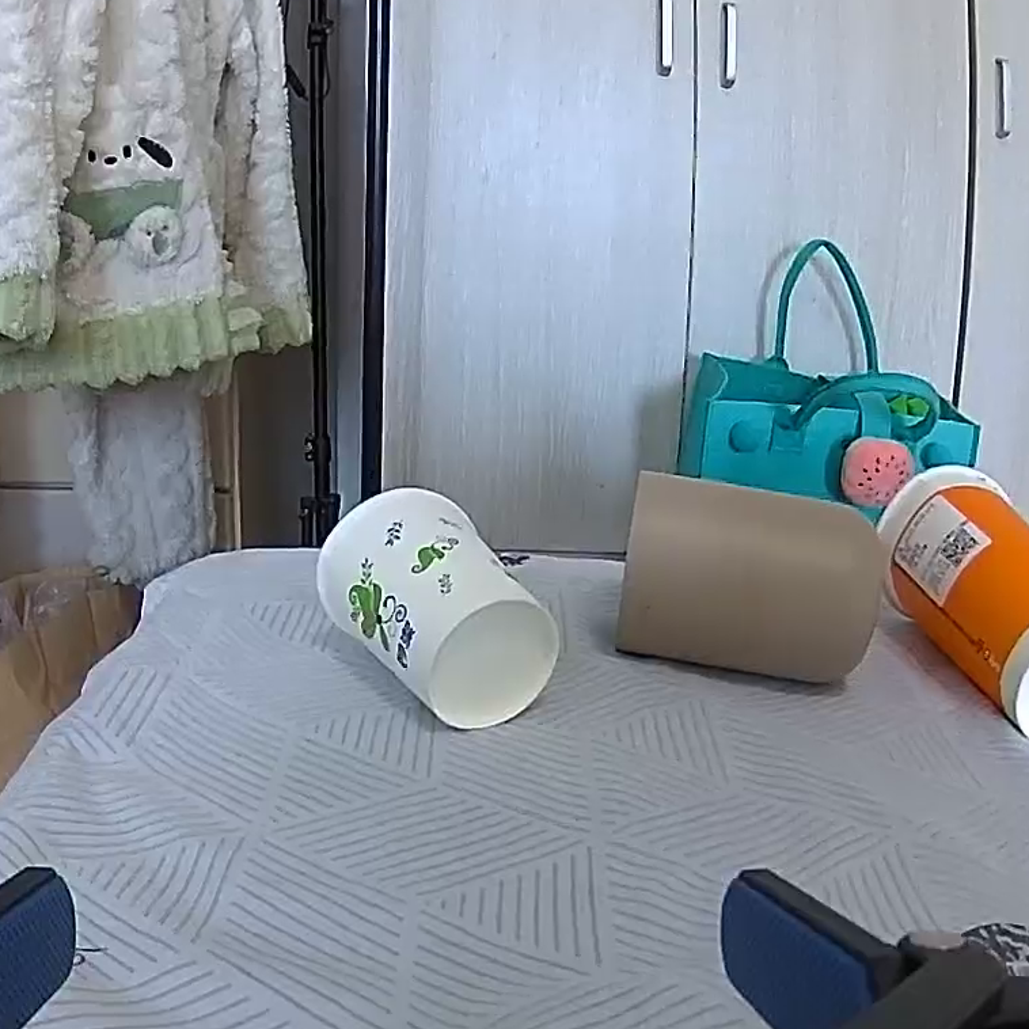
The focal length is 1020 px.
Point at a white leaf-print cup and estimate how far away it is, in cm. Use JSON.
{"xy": [437, 625], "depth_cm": 33.6}
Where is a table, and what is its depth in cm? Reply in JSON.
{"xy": [376, 889], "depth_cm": 26.5}
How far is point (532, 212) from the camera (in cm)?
98.9
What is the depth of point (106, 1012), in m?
0.215
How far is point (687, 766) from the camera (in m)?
0.329
